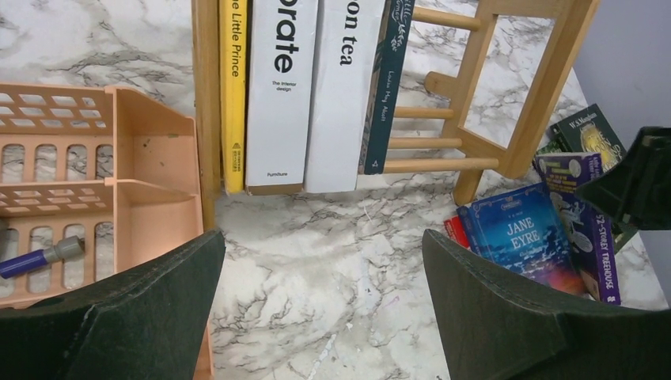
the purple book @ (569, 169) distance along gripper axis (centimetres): 22.3
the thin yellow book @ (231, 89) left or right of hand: left
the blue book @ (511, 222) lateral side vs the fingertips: right
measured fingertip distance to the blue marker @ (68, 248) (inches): 10.6
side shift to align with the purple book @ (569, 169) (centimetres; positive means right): 30.8
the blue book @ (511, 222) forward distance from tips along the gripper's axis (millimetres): 186
